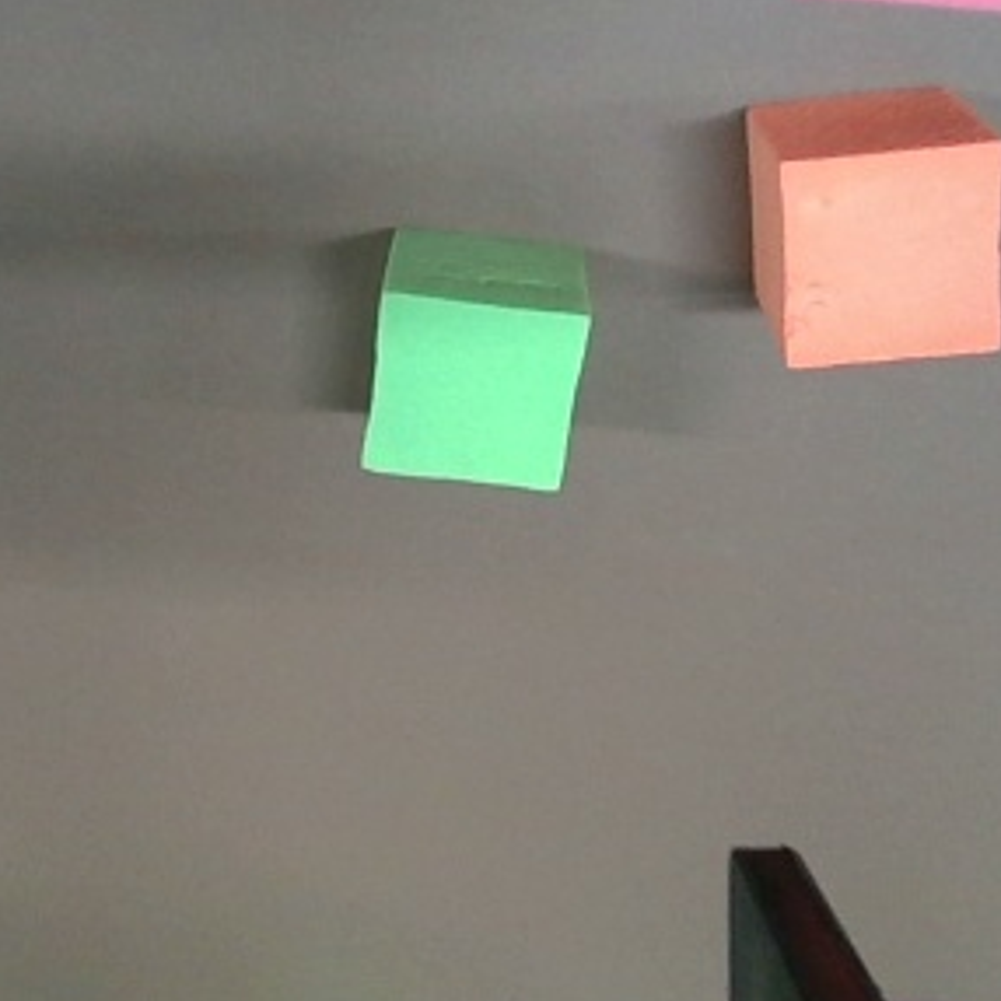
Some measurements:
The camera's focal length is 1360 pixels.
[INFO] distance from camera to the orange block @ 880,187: 363 millimetres
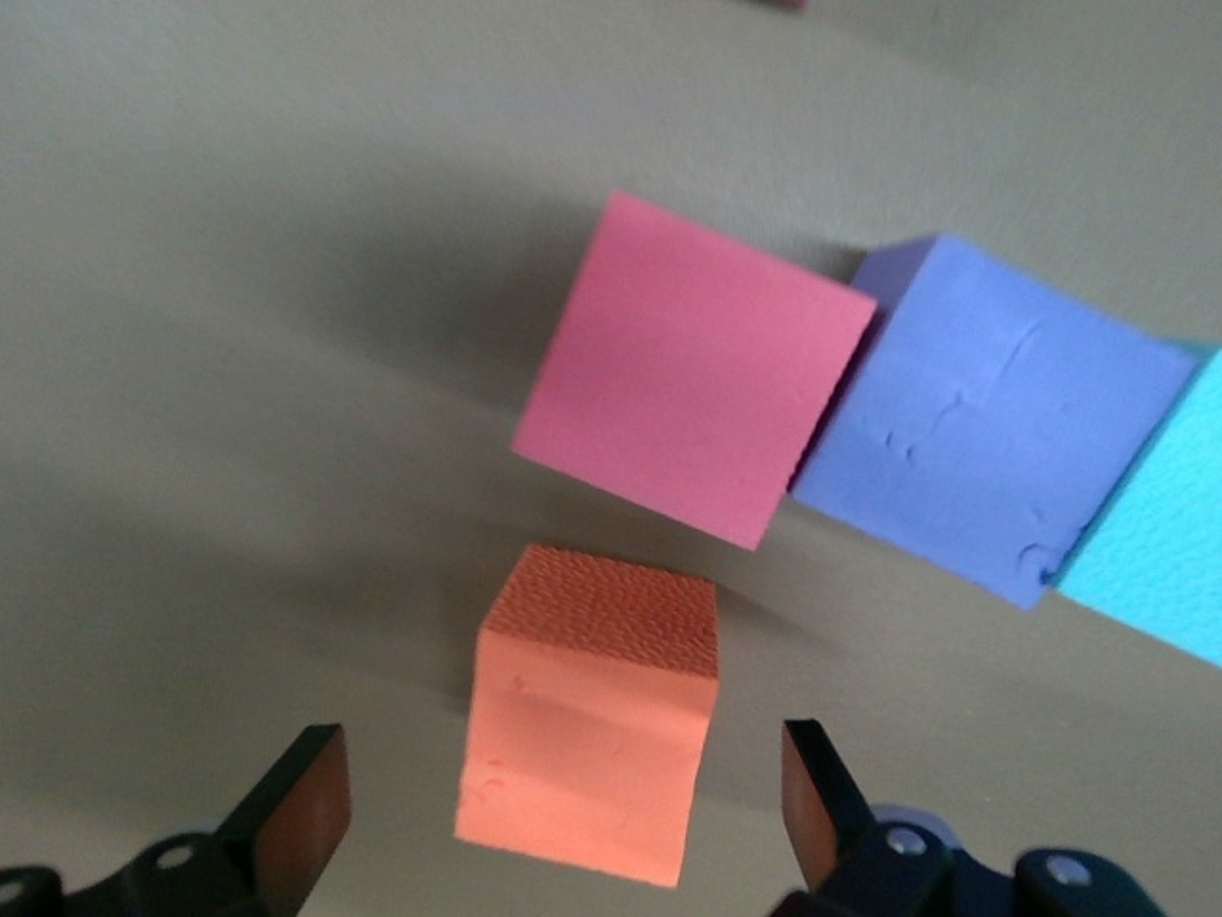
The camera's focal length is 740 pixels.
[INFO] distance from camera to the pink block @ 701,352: 155 millimetres
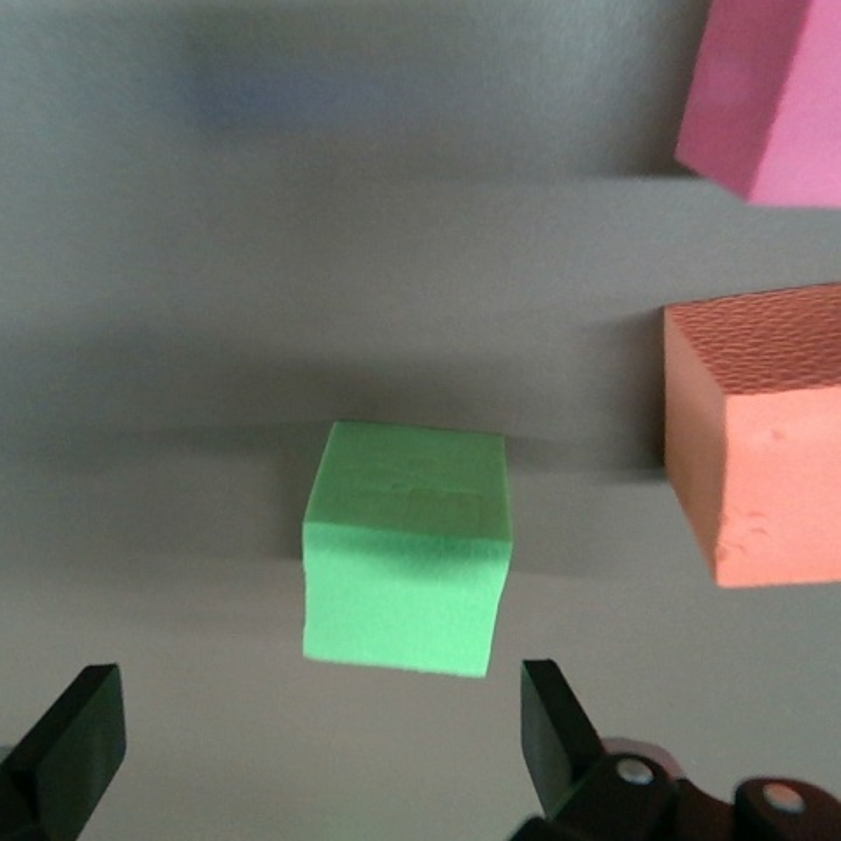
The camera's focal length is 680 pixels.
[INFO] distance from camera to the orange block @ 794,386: 160 millimetres
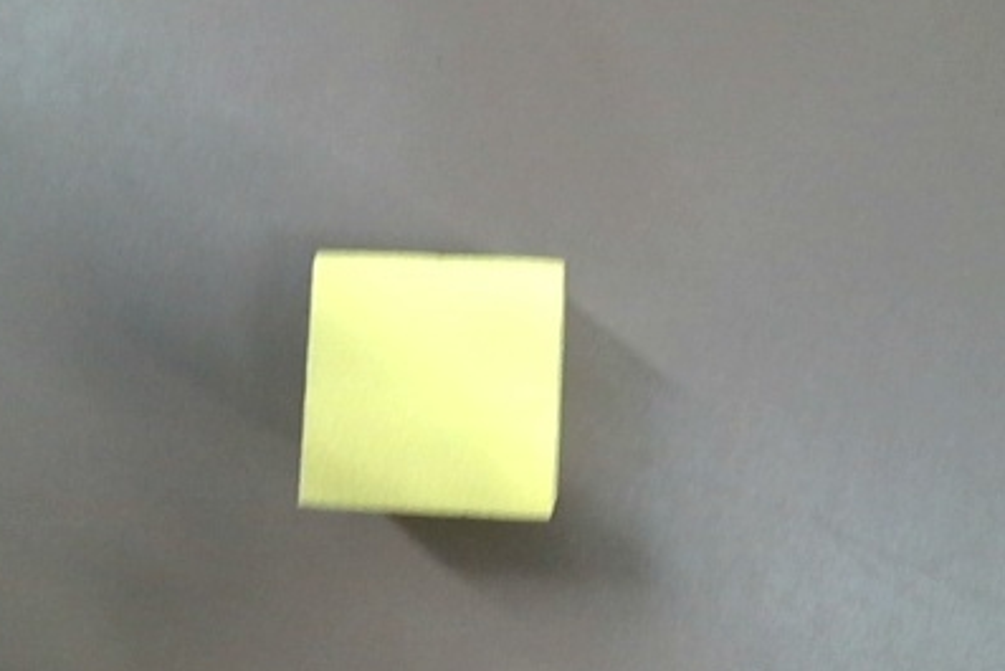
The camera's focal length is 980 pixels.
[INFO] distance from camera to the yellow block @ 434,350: 232 millimetres
